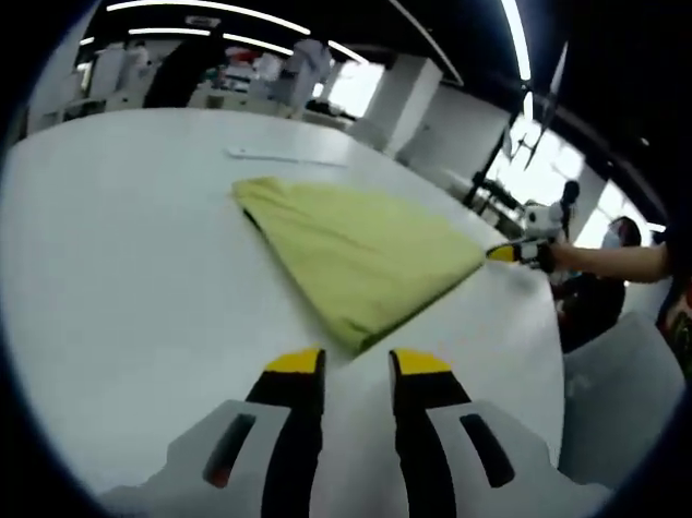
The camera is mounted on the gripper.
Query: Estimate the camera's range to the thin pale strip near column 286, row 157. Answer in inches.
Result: Around 16 inches.
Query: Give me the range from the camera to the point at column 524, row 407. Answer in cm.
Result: 13 centimeters from the camera.
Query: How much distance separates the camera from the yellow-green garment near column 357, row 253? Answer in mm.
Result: The depth is 214 millimeters.
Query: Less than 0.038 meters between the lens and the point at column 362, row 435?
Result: Nope.
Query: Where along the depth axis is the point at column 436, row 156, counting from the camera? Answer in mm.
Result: Roughly 4081 millimeters from the viewpoint.
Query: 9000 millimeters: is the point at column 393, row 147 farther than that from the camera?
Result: Nope.
